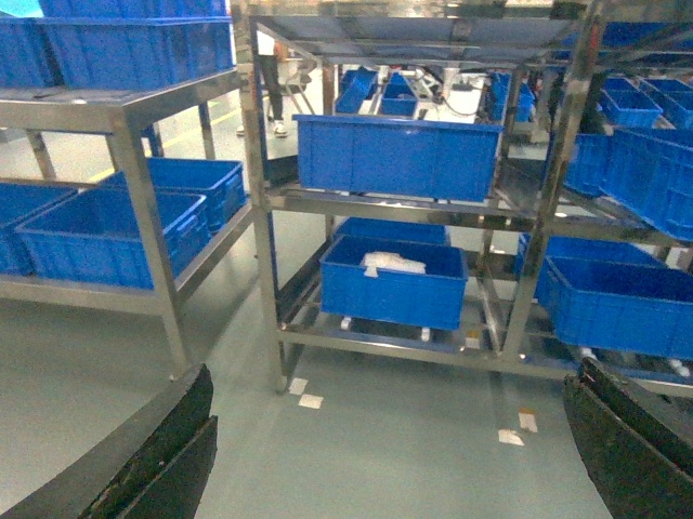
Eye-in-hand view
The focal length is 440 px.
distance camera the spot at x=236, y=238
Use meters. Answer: 1.599
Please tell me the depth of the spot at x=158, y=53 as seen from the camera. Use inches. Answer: 44.6
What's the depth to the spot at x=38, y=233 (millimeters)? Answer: 1194
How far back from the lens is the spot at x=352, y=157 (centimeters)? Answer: 104.0
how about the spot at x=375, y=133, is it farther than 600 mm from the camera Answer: yes
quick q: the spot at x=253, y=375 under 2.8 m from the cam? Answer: yes
